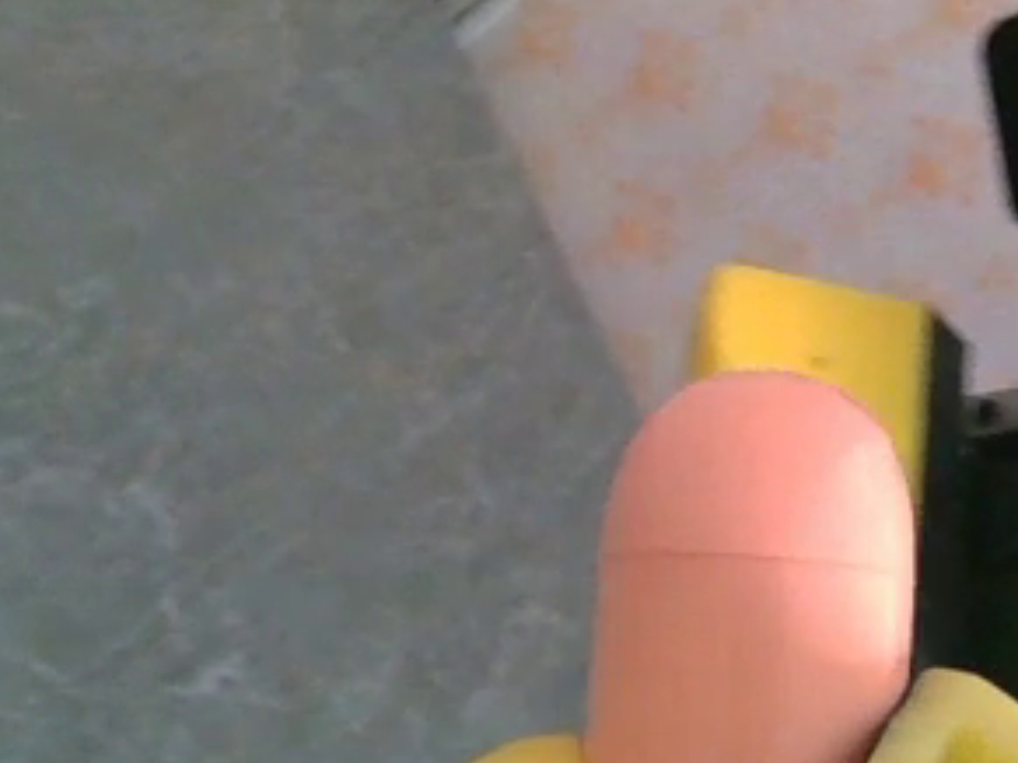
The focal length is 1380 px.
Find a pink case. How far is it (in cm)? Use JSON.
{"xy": [757, 624], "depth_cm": 8.2}
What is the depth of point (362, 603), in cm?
55.9
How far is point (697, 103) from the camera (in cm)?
84.9
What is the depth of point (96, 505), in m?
0.482
